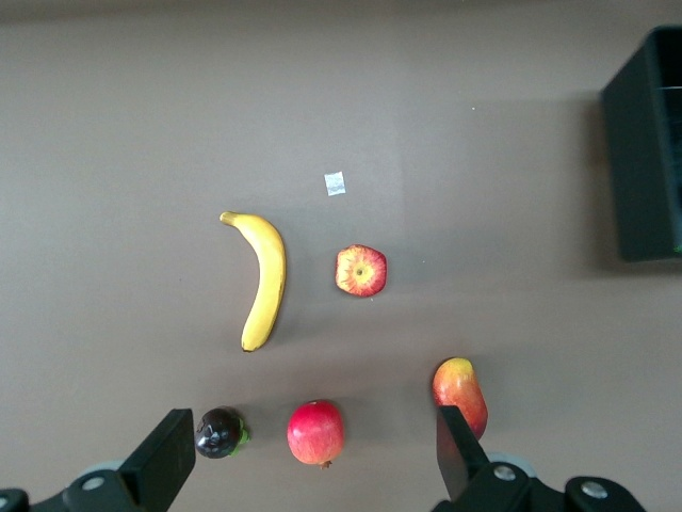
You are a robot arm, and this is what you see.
To bring the fingertips to the banana at column 257, row 229, the gripper must move 10.4 cm to the left, 6.9 cm up and 38.5 cm forward.
The lateral and vertical move bringing the gripper in line with the pomegranate at column 315, row 424 is 2.6 cm to the left and 17.7 cm down.
The gap from the gripper tips to the apple at column 360, row 264 is around 35.6 cm.
